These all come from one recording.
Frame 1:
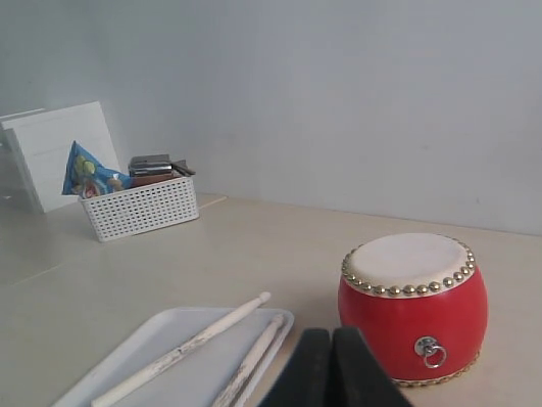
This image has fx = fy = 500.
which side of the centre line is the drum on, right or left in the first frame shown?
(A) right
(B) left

(A)

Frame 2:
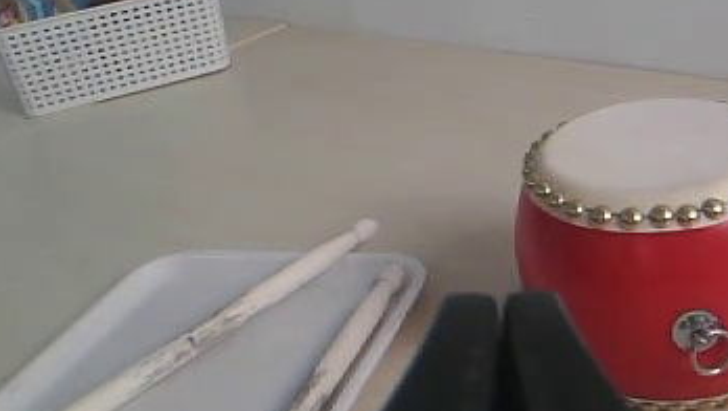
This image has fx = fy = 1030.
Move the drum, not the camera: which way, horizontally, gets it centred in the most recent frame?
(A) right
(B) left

(B)

